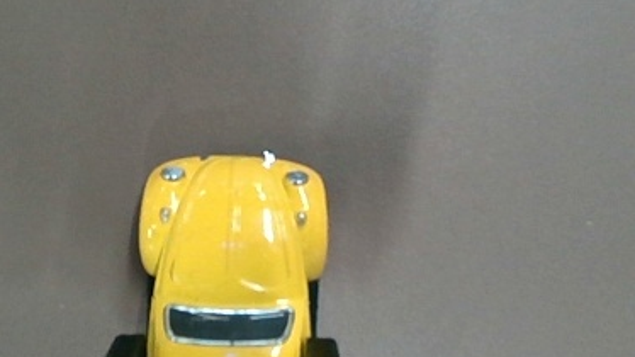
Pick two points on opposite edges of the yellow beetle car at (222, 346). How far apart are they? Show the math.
Actual span ≈ 3.4 cm
Edge pixels: (149, 346), (302, 347)
Span in pixels = √((302 - 149)² + (347 - 346)²) = 153 px
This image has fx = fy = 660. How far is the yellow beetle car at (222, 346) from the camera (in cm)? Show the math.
Distance from the camera = focal length · actual span / span in pixels = 660 · 3.4 / 153 = 14.7 cm
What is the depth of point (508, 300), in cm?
18.2
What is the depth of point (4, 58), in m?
0.18
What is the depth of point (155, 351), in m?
0.14
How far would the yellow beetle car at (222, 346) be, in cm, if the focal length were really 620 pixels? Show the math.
Distance from the camera = focal length · actual span / span in pixels = 620 · 3.4 / 153 = 13.8 cm
